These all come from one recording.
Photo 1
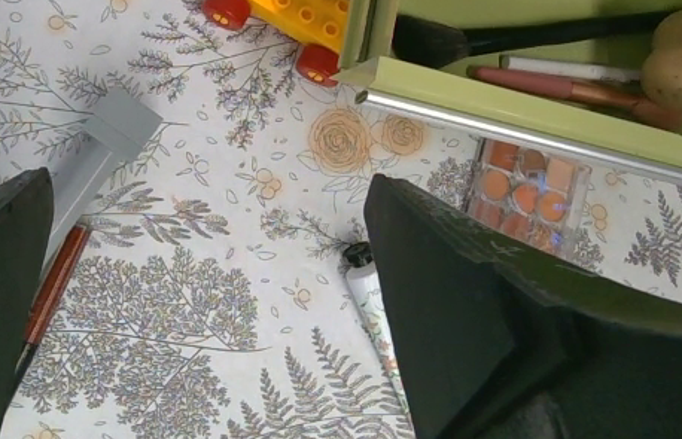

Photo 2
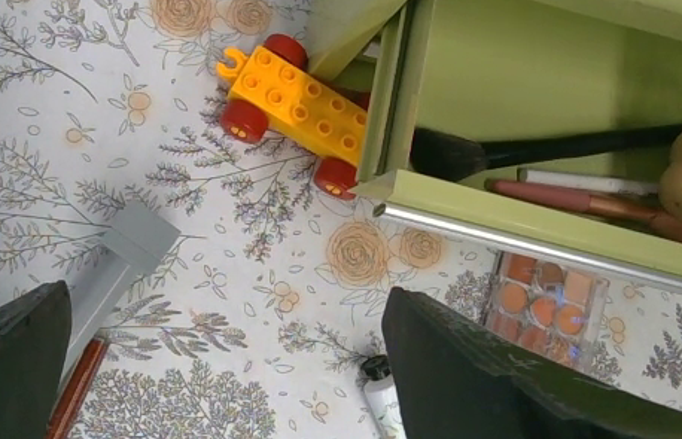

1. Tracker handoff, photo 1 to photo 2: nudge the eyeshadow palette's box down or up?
down
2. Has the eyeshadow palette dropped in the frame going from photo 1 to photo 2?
yes
